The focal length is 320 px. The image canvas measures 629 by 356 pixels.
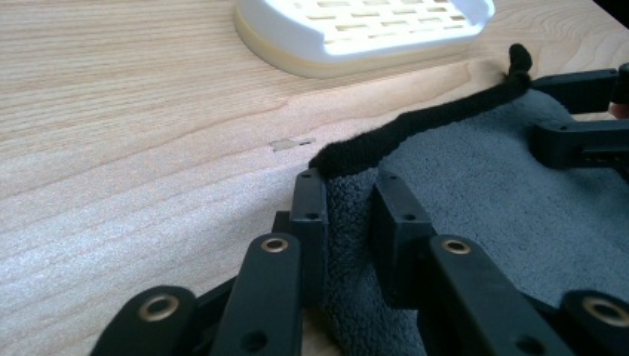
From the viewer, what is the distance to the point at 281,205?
113mm

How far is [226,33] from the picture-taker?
149 millimetres

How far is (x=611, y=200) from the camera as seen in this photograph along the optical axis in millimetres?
161

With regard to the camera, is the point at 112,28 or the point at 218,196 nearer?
the point at 218,196

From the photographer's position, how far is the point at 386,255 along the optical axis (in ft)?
0.257

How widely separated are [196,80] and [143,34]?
0.031m

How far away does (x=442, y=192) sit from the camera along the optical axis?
0.126 m

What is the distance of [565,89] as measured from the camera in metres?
0.177

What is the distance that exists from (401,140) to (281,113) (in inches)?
2.02

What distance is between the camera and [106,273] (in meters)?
0.086

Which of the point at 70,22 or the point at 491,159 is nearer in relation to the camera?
the point at 70,22

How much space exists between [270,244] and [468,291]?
39 millimetres

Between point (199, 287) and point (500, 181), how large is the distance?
13.2 cm

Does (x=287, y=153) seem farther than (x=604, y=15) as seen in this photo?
No

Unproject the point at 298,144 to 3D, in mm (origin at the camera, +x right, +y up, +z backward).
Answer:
(-6, 14, -129)

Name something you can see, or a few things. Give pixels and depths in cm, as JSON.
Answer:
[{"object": "towel", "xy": [505, 193], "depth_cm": 14.0}]

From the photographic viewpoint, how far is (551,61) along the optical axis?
0.829 feet

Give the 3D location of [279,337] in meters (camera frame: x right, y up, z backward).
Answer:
(-0.005, -0.023, -0.047)
